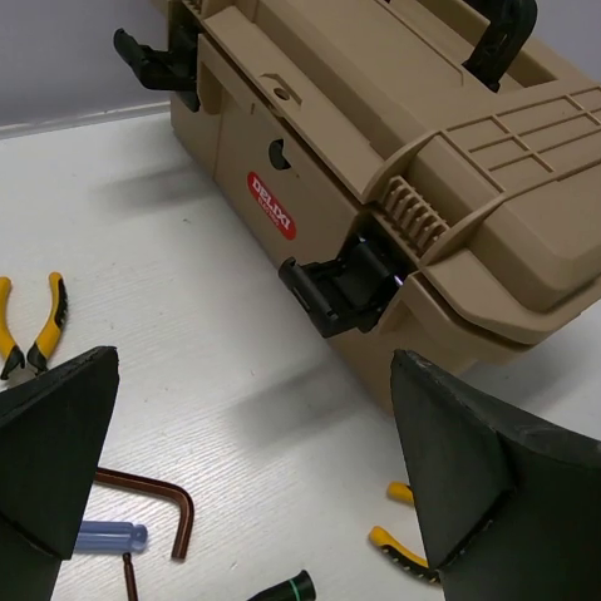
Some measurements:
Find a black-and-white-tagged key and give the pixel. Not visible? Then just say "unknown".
unknown
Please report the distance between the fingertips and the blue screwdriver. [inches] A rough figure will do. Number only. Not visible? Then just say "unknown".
10
